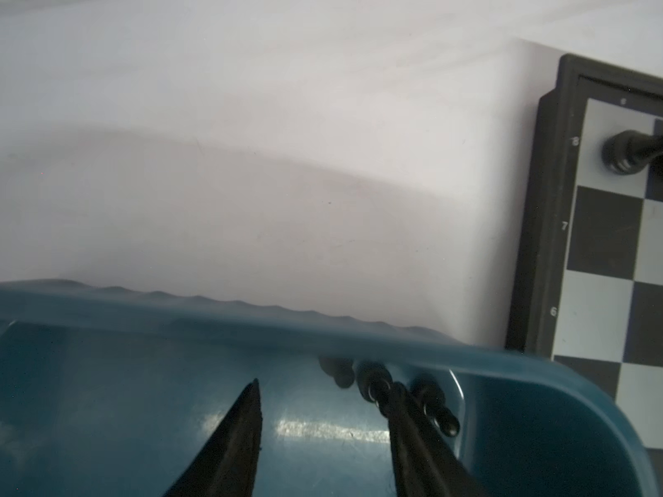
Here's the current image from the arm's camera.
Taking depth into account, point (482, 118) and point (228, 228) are 5.2 inches apart.
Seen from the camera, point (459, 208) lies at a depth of 5.4 inches.
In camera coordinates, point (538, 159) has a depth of 5.1 inches.
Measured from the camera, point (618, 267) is 5.1 inches away.
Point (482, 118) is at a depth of 5.4 inches.
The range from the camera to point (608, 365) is 5.1 inches.
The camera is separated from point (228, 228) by 4.9 inches.
